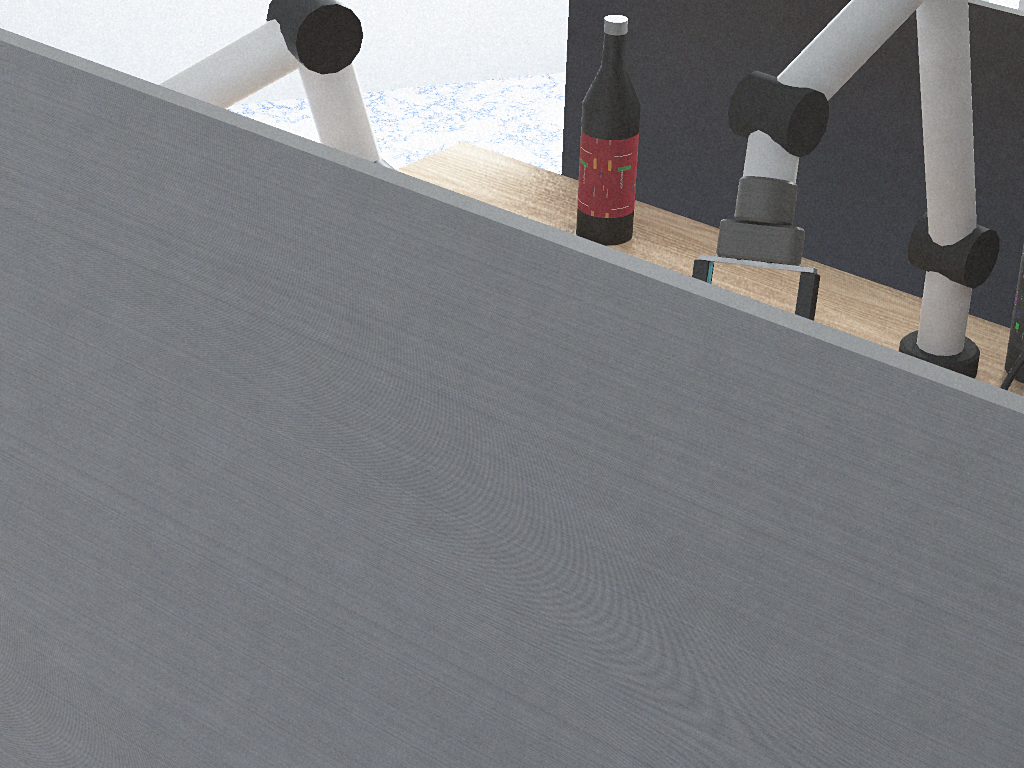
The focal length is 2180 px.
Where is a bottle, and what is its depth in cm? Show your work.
Location: (609, 145)
Edge pixels: (581, 128), (638, 131)
Apparent size = √((638 - 581)² + (131 - 128)²) = 57 px
Real size ≈ 7.4 cm
Depth = focal length · real size / apparent size = 2180 · 7.4 / 57 = 283.0 cm
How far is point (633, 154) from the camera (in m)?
2.846
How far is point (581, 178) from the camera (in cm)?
287.0
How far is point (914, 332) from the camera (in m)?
2.613
